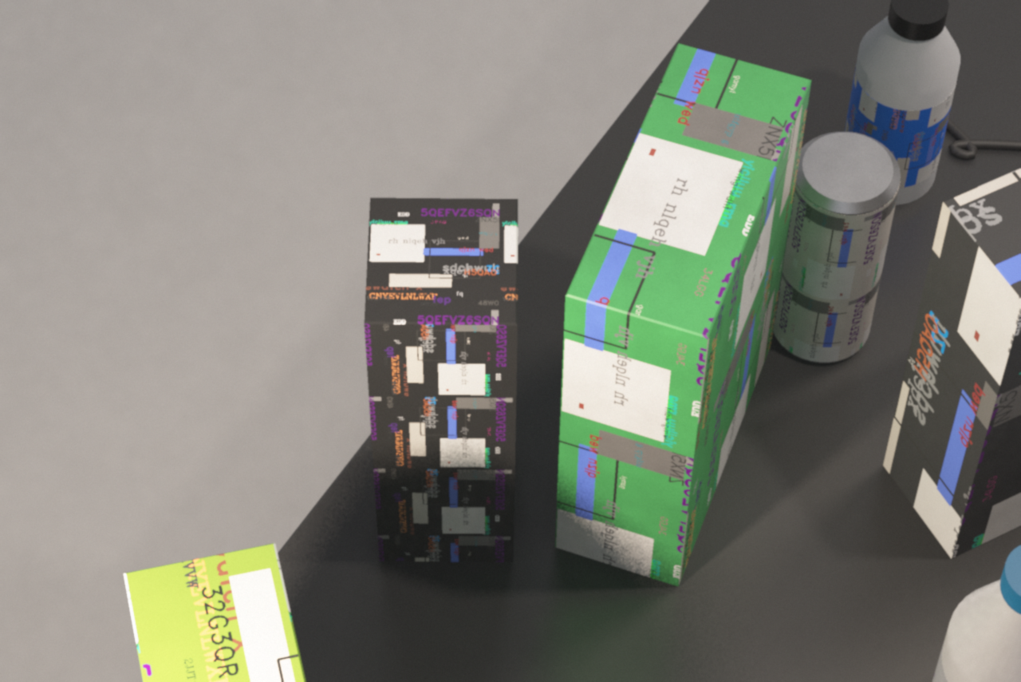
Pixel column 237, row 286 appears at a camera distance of 2.25 m.
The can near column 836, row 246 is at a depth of 1.29 m.
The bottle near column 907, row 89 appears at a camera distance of 1.36 m.
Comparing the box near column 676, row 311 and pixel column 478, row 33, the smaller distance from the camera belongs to the box near column 676, row 311.
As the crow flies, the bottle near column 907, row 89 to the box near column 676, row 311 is 0.29 m.
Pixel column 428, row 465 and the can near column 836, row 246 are 0.24 m apart.
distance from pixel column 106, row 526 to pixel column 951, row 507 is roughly 0.99 m
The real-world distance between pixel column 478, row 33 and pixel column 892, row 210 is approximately 1.17 m.
